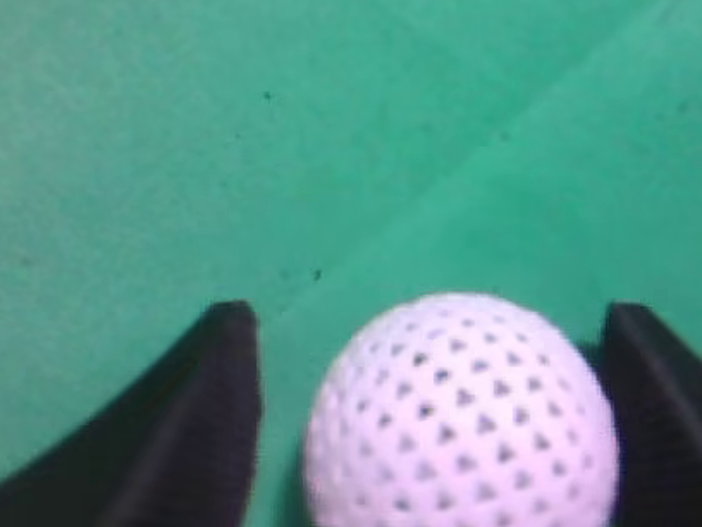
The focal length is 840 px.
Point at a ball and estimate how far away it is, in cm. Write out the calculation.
Location: (463, 448)
Opposite edges: (305, 440), (615, 440)
Apparent size = 615 - 305 = 310 px
Real size ≈ 3.7 cm
Distance from the camera = focal length * real size / apparent size = 840 * 3.7 / 310 = 10.0 cm
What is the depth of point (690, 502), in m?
0.084
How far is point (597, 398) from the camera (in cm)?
10.3
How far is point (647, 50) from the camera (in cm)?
13.0
